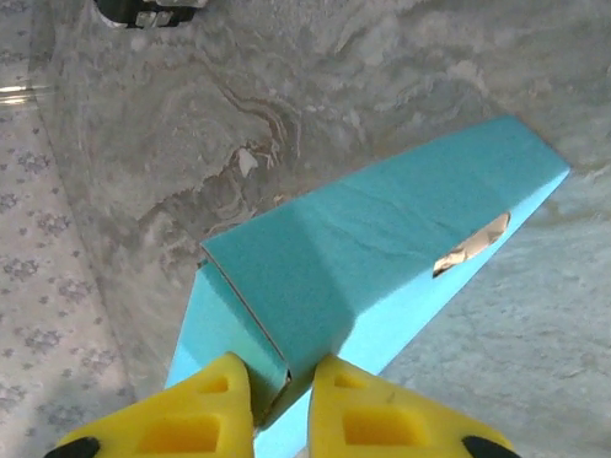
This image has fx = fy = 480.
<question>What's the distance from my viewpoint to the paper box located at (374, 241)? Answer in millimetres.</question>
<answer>103 mm.</answer>
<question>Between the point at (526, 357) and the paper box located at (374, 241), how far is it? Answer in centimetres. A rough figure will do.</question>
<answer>12 cm.</answer>
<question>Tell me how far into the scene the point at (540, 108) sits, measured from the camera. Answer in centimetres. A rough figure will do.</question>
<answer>16 cm.</answer>
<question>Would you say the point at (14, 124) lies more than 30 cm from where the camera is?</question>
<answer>Yes.</answer>
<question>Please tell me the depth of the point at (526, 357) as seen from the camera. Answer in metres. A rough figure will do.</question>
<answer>0.19 m.</answer>
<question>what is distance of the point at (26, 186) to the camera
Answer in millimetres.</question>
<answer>764 mm.</answer>
